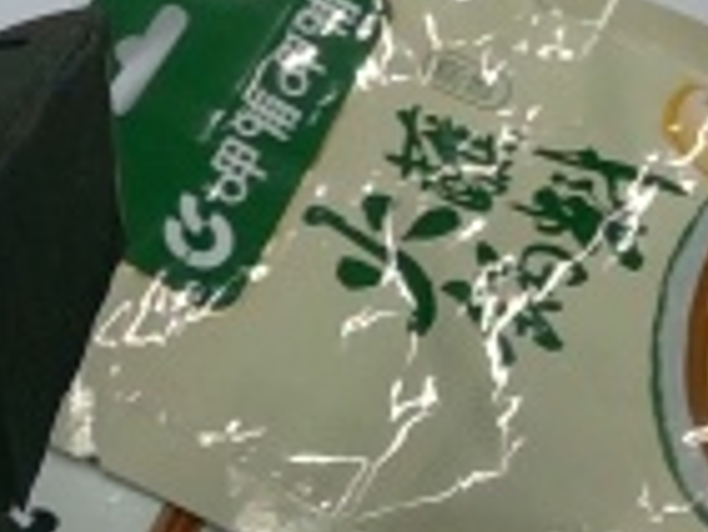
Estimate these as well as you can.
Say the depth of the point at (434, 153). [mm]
about 199 millimetres

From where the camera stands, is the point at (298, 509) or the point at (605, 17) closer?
the point at (298, 509)

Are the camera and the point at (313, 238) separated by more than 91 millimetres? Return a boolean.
true

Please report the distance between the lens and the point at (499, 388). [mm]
about 181 millimetres

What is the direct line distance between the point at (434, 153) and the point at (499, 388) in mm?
about 45 millimetres

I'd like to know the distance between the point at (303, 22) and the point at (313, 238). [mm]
about 42 millimetres

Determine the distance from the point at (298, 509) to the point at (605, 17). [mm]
about 112 millimetres

